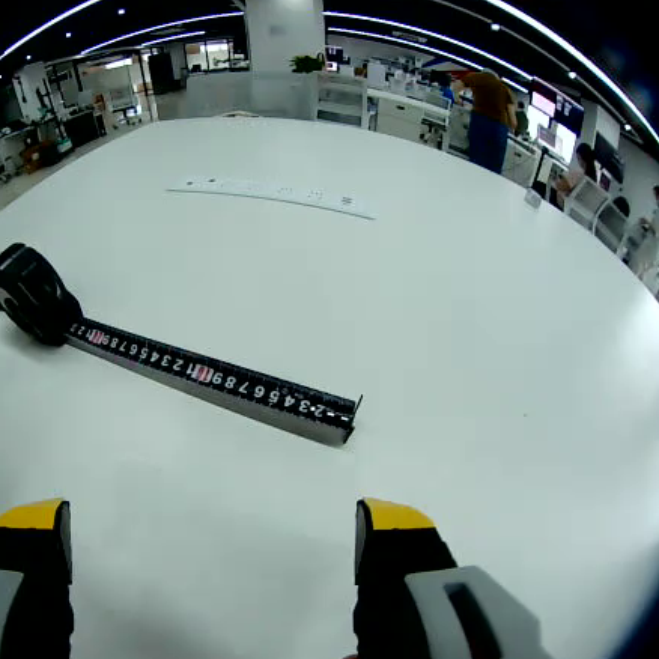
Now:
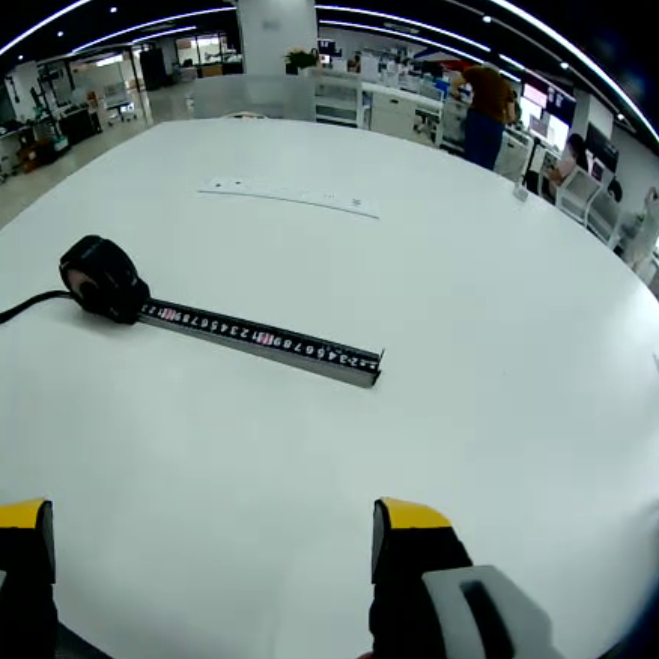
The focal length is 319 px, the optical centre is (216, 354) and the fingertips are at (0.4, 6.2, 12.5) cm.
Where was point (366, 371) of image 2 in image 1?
[335, 425]
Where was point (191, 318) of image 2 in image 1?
[120, 342]
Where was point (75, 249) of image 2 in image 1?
out of view
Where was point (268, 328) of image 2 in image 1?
[206, 360]
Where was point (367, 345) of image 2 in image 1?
[339, 388]
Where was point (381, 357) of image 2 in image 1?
[357, 406]
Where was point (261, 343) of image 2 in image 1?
[197, 380]
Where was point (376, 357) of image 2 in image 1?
[351, 406]
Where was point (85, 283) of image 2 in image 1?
[6, 298]
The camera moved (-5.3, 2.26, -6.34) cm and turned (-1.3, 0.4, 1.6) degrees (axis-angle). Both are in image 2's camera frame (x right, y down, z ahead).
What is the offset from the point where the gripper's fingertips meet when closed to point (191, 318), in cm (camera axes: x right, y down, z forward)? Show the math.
In image 1: (120, 342)
Lens distortion: small
With the camera's turn undone = (120, 342) rotated by (1.3, -0.4, -1.6) degrees = (117, 337)
Disparity in x = 117 - 191 = -74 px
Pixels from centre = 117 - 216 = -99 px
Depth = (focal length * move right - pixels from centre * move ahead) / disparity = (319 * (-5.3) - (-99) * (-6.34)) / (-74) = (-1690.7 - 627.66) / (-74) = -2318.36 / (-74) = 31.3 cm
Right of the camera = (x - centre x) * depth / focal length = (191 - 216) * 31.3 / 319 = -2.5 cm
Down from the camera = (y - centre y) * depth / focal length = (318 - 354) * 31.3 / 319 = -3.5 cm
From the fingertips = (right, down, depth) - fingertips = (-2.5, -3.5, 31.3) - (0.4, 6.2, 12.5) = (-2.9, -9.7, 18.8) cm
Is that point where the fingertips would close? no
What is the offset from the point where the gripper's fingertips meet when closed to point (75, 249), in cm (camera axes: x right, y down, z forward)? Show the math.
In image 1: out of view, so can't triangulate
Estimated depth ≈ 28.1 cm
Right of the camera ≈ -13.8 cm
Down from the camera ≈ -10.5 cm
From the fingertips = (right, down, depth) - fingertips = (-13.8, -10.5, 28.1) - (0.4, 6.2, 12.5) = (-14.2, -16.7, 15.6) cm
Is that point where the fingertips would close? no
